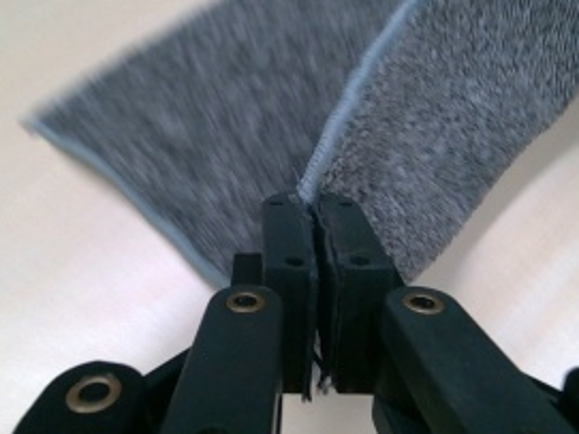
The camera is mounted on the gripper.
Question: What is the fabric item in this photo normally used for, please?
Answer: A cloth like this is normally used for wiping, cleaning or drying things.

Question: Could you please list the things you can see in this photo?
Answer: A grey cloth, a black gripper and a pale surface.

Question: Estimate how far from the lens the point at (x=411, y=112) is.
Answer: 175 mm

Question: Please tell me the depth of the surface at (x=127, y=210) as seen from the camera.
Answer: 237 mm

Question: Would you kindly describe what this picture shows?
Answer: A black robotic gripper is pinching the edge of a fuzzy grey cloth with light blue-grey trim above a pale surface.

